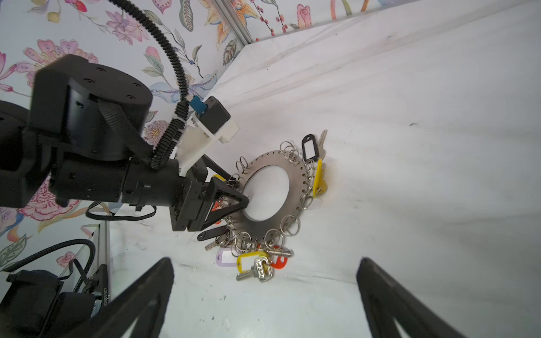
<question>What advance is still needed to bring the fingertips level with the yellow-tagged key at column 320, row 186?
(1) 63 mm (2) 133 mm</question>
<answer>(2)</answer>
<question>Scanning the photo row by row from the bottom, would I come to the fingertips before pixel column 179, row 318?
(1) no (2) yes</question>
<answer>(1)</answer>
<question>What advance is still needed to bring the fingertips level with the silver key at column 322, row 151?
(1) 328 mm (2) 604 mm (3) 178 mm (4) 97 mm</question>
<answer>(3)</answer>
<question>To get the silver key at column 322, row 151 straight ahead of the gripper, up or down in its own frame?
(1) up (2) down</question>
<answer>(2)</answer>
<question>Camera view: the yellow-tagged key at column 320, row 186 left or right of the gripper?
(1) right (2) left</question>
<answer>(1)</answer>
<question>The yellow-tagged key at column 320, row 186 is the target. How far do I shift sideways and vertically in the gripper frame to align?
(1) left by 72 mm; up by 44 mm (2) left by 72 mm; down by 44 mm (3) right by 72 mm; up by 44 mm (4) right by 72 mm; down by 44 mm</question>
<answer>(4)</answer>
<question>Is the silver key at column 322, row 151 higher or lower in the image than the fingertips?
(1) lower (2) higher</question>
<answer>(2)</answer>
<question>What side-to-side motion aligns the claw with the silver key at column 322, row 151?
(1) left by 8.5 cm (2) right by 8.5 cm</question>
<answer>(2)</answer>
